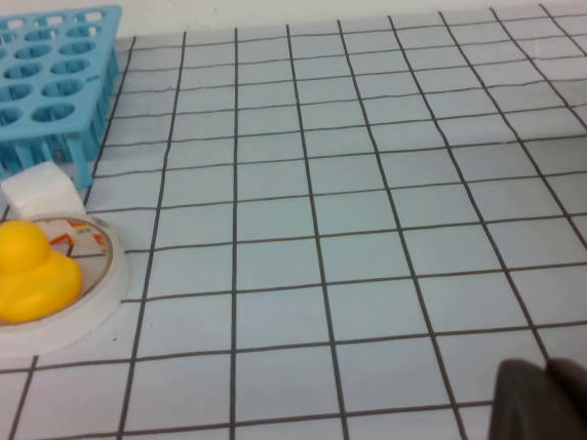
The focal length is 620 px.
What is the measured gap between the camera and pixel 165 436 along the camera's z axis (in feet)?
0.849

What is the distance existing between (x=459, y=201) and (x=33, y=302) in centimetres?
24.0

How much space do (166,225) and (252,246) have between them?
0.181ft

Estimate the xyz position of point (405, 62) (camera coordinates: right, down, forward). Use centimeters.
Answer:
(9.0, -12.8, 50.6)

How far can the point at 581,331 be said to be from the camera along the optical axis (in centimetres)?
29.5

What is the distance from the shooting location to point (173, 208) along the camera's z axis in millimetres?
373

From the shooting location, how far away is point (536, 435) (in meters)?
0.085

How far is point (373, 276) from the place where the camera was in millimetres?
326

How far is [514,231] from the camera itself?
0.350m

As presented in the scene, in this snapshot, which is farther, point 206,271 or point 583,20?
point 583,20

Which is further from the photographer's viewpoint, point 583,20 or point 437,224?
point 583,20

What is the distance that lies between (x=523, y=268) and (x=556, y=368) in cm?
23.3

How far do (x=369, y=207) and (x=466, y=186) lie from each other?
0.206 feet

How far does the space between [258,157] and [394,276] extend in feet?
0.444

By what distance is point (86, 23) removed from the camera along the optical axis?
461mm

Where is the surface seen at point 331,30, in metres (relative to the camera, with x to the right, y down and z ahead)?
(0.034, -0.168, 0.554)

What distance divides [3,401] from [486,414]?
209 mm

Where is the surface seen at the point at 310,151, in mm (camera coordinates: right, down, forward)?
(11, -46, 415)

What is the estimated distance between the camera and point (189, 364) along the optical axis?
286 mm

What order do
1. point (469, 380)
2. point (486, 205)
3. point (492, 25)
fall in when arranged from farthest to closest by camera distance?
point (492, 25)
point (486, 205)
point (469, 380)

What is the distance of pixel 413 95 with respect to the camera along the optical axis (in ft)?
1.524

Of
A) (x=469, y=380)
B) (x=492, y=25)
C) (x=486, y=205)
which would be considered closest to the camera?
(x=469, y=380)

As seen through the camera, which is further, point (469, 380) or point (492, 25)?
point (492, 25)
